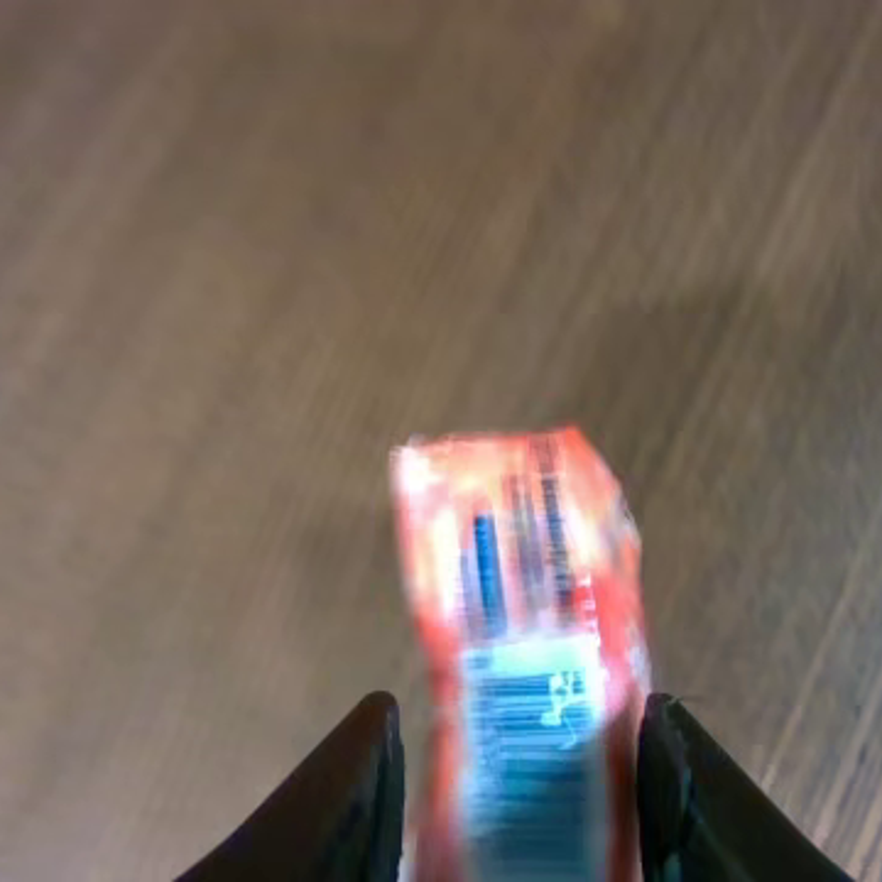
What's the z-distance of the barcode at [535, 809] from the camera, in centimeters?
8.3 cm
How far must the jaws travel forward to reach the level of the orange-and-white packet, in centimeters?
0.5 cm
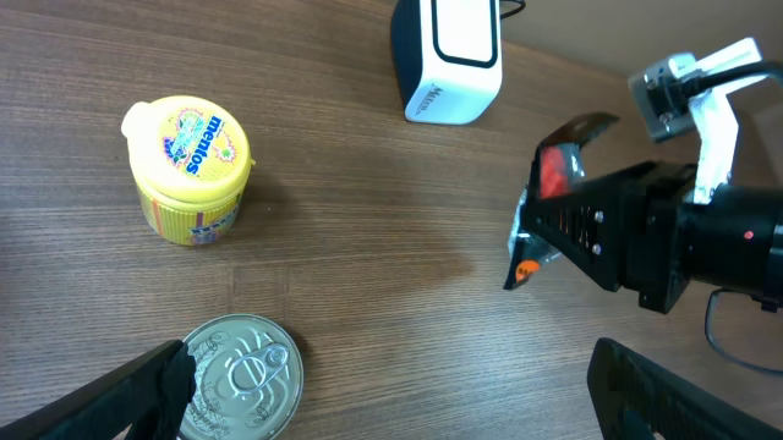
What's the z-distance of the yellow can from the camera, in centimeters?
18.3 cm
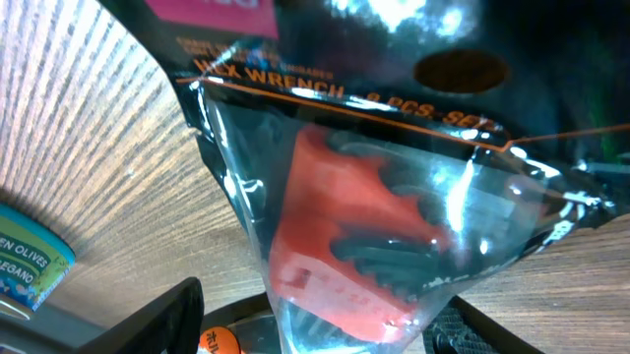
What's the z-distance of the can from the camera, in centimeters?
15.2 cm
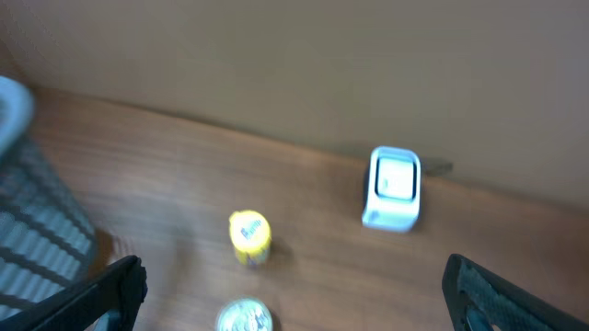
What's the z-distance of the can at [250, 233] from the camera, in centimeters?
41.4 cm
